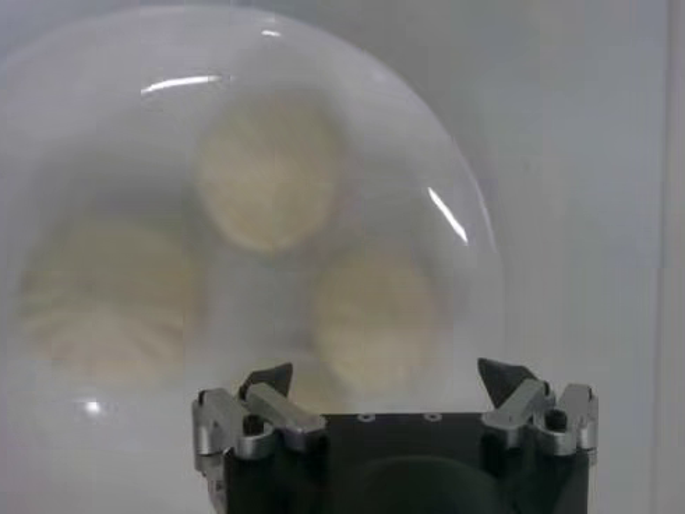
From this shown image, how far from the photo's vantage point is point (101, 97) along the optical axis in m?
0.231

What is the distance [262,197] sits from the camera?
0.263 m

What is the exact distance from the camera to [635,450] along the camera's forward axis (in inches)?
14.22

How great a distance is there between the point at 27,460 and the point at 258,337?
122mm

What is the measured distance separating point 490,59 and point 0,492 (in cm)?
37.6

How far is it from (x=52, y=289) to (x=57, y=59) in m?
0.108

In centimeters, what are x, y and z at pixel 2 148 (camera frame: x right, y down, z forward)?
(-15.4, -4.9, 21.6)

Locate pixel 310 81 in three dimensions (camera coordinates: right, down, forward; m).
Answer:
(-0.018, -0.099, 0.262)

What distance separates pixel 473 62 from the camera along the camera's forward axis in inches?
12.38

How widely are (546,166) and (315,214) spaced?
182 millimetres

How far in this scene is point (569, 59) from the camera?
0.342 meters

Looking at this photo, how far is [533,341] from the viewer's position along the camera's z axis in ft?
1.073

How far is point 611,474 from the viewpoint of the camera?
0.353m

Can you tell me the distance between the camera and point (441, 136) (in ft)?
0.930

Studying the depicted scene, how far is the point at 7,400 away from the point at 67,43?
0.169 m

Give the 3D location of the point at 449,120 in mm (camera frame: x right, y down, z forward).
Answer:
(72, -91, 307)

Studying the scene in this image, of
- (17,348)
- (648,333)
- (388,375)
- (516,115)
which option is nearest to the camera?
(17,348)

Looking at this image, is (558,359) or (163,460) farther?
(558,359)

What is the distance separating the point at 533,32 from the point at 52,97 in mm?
311

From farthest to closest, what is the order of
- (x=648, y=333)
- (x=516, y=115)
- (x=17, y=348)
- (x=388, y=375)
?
(x=648, y=333)
(x=516, y=115)
(x=388, y=375)
(x=17, y=348)

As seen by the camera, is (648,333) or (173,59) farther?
(648,333)

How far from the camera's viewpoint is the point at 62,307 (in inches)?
9.08

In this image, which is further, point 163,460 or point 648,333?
point 648,333
